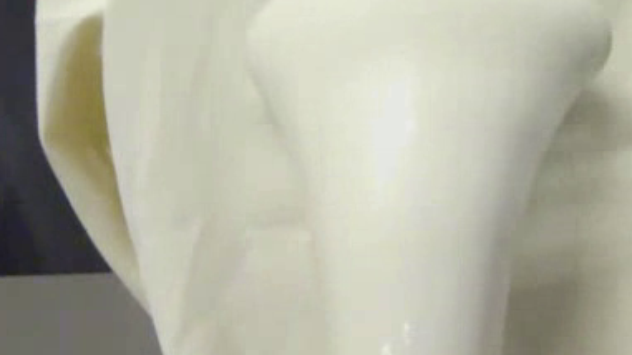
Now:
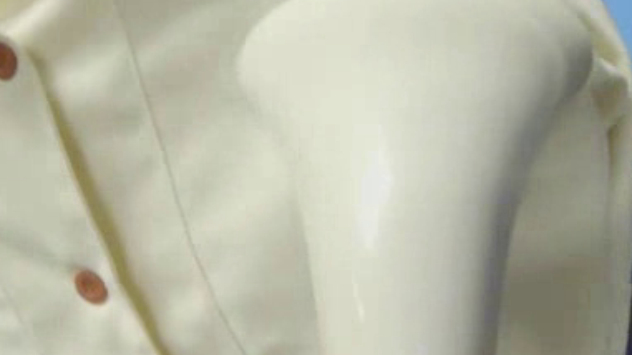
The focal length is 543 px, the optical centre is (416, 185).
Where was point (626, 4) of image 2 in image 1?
out of view
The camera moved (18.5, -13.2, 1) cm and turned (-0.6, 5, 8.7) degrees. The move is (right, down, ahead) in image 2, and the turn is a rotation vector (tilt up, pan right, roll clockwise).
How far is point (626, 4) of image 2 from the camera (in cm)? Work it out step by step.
In image 1: out of view, so can't triangulate
Depth by eye ≈ 53.4 cm
